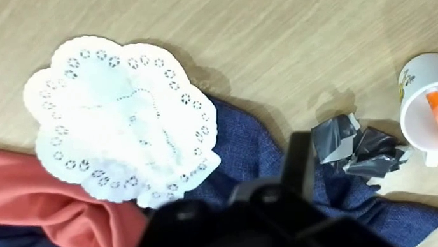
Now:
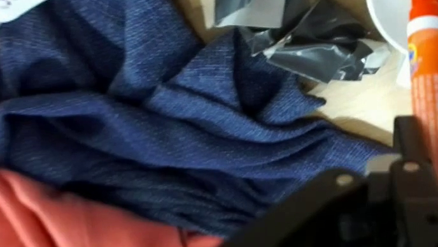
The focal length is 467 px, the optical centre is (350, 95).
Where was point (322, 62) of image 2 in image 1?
[378, 166]
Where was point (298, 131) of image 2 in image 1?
[366, 208]
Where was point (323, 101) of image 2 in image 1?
[379, 186]
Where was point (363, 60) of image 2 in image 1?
[400, 159]
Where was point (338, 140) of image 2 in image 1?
[391, 208]
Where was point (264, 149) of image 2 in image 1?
hidden
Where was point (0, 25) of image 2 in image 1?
[185, 193]
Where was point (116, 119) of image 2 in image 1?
hidden
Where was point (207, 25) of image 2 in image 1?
hidden
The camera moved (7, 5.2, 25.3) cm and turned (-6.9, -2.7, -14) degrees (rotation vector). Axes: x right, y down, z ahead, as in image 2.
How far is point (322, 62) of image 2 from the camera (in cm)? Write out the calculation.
Match in image 1: (378, 166)
Lens distortion: small
Without the rotation = (378, 166) rotated by (6.9, 2.7, 14) degrees = (388, 117)
Disparity in x = 388 - 322 = 66 px
Pixels from centre = 388 - 350 = 38 px
Depth = (focal length * move right - pixels from centre * move ahead) / disparity = (467 * 7 - 38 * 25.3) / 66 = (3269 - 961.4) / 66 = 2307.6 / 66 = 35.0 cm
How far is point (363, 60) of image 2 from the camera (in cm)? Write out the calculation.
Match in image 1: (400, 159)
Lens distortion: small
Without the rotation = (400, 159) rotated by (6.9, 2.7, 14) degrees = (411, 116)
Disparity in y = 116 - 60 = 56 px
Pixels from centre = 116 - 95 = 21 px
Depth = (focal length * move down - pixels from centre * move ahead) / disparity = (467 * 5.2 - 21 * 25.3) / 56 = (2428.4 - 531.3) / 56 = 1897.1 / 56 = 33.9 cm
